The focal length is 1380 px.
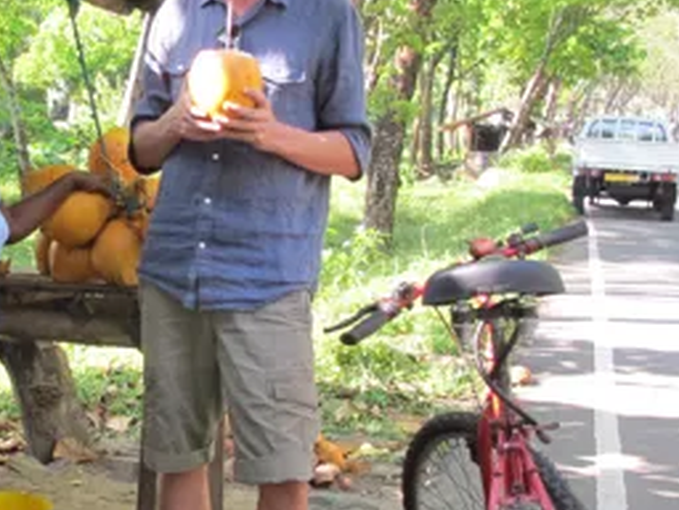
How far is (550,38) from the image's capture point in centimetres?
3380

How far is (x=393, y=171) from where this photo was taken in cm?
1545

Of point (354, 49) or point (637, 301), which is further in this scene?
point (637, 301)

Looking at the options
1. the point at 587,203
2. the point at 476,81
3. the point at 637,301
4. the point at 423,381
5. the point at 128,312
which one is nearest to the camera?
the point at 128,312

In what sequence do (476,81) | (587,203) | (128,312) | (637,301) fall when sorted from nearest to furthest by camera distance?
(128,312)
(637,301)
(587,203)
(476,81)

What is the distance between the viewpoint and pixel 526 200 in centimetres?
2436

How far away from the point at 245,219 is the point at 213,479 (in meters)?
1.63

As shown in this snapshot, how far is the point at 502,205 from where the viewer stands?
23.3 metres

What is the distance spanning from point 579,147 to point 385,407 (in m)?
20.0

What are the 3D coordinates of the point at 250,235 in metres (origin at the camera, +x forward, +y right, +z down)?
(3.71, -0.24, -0.05)

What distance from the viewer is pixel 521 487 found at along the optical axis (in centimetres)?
354

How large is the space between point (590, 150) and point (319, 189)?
23.8m

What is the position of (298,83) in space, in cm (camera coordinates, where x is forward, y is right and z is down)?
(377, -11, -46)

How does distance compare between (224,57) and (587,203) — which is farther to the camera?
(587,203)

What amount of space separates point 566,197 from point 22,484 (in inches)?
876

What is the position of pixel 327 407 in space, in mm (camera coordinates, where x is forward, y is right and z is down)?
(8138, -76, 889)

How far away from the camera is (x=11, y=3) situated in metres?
15.4

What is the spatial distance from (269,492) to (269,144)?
0.96 m

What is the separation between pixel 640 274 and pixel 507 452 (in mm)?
13126

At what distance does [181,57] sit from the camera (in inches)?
153

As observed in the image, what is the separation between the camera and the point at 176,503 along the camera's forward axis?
3.85 m

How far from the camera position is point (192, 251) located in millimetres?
3741
